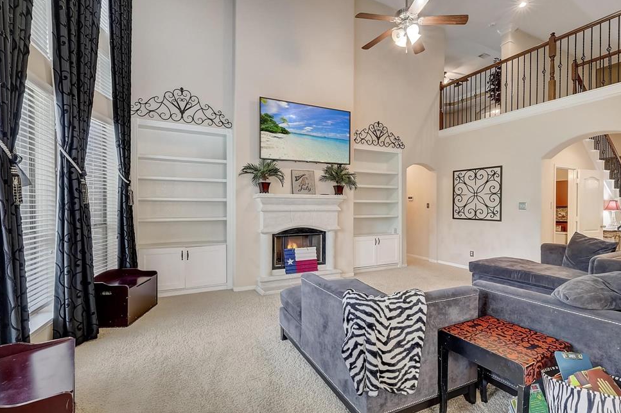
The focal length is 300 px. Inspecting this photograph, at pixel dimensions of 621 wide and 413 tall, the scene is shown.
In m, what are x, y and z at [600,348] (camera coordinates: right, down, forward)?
(1.45, 0.71, 1.46)

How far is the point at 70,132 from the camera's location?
8.60ft

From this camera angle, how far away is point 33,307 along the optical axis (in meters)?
2.58

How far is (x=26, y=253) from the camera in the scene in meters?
2.40

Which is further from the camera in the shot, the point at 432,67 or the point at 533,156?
the point at 432,67

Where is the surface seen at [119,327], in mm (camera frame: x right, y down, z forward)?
(-1921, 1217, 3032)

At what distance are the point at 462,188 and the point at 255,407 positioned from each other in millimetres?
5632

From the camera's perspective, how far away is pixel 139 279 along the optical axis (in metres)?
3.38

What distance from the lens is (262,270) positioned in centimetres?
451

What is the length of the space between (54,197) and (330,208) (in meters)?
3.44

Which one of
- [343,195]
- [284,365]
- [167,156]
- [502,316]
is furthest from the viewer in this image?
[343,195]

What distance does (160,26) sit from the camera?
14.0ft

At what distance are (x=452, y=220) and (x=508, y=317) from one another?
4764 millimetres

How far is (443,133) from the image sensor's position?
21.1ft

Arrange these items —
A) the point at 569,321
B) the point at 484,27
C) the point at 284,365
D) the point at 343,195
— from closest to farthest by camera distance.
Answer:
the point at 569,321 < the point at 284,365 < the point at 343,195 < the point at 484,27

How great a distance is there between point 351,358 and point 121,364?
6.31ft

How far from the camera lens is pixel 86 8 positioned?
2.78 m

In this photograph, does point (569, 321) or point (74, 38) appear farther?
point (74, 38)

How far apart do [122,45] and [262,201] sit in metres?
2.57

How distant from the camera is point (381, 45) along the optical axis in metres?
5.89

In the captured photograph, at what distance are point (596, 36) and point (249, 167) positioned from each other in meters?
8.29

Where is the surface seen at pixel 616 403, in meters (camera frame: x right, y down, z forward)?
(1.23, 0.79, 1.17)

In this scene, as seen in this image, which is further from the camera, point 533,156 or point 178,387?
point 533,156
